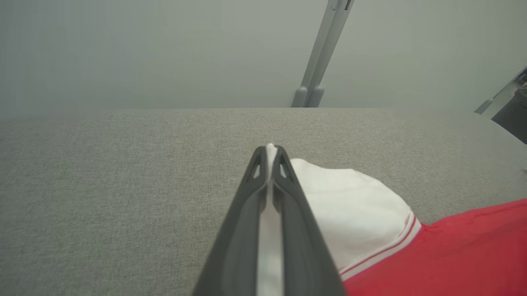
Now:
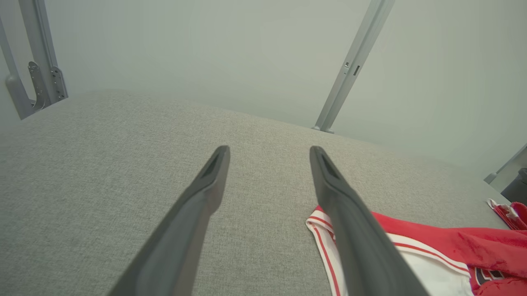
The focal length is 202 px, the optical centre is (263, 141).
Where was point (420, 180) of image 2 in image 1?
[461, 166]
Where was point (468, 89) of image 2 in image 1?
[481, 6]
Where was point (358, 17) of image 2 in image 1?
out of view
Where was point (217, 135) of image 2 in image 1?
[164, 195]
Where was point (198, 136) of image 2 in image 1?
[129, 211]
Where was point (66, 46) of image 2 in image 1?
out of view
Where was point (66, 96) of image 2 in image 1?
out of view
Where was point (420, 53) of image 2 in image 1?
out of view
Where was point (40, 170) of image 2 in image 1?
out of view
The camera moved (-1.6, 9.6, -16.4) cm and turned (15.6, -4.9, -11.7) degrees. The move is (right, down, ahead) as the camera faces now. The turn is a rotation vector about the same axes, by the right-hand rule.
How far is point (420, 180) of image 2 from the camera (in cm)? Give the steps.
Match in image 1: (461, 166)
Lens distortion: too large to triangulate
Depth by eye ≈ 40.7 cm
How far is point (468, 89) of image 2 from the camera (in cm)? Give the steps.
Match in image 1: (481, 6)
Lens distortion: too large to triangulate
Depth by eye ≈ 75.6 cm
